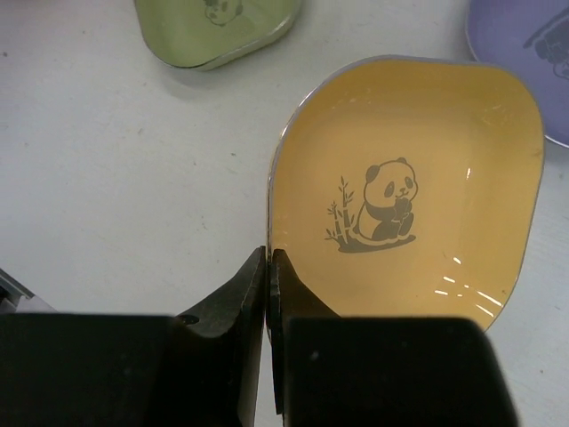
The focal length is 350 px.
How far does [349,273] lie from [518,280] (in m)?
0.146

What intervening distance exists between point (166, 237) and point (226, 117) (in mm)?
121

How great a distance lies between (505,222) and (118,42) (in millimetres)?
363

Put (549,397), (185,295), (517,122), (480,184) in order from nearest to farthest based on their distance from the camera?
(517,122) → (480,184) → (549,397) → (185,295)

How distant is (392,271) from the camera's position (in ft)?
0.609

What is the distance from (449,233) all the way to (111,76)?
334mm

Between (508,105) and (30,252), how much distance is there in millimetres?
434

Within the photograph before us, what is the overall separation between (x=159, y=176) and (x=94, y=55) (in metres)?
0.146

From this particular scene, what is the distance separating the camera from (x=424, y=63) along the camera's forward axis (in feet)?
0.483

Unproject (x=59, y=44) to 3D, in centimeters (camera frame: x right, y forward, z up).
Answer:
(-23.4, 35.6, 18.1)

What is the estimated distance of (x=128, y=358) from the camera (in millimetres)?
32

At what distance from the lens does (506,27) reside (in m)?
0.244

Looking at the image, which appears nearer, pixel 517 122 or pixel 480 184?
pixel 517 122

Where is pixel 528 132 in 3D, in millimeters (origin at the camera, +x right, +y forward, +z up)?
(118, 167, 42)

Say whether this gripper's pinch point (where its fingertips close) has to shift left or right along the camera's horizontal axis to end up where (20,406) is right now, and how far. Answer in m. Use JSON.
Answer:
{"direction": "left", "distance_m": 0.016}

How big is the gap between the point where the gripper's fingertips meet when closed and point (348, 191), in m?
0.053

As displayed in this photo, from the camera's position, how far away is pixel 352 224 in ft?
0.578

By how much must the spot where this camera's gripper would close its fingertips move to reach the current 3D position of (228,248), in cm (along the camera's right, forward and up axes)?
(-4.2, 15.3, -0.9)

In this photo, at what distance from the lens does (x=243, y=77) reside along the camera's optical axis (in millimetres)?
301

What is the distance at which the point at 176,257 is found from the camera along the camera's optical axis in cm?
31.6

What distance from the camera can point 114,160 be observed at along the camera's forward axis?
336 mm

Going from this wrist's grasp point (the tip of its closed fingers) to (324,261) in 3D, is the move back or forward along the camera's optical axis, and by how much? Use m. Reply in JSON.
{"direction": "forward", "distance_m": 0.025}

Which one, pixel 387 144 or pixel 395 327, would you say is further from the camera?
pixel 387 144

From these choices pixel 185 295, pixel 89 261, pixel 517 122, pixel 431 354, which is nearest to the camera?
pixel 431 354

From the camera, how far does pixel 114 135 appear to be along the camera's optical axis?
33.7cm

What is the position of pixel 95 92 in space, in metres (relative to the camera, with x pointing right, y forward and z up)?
(-0.188, 0.343, 0.126)

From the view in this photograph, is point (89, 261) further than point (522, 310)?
Yes
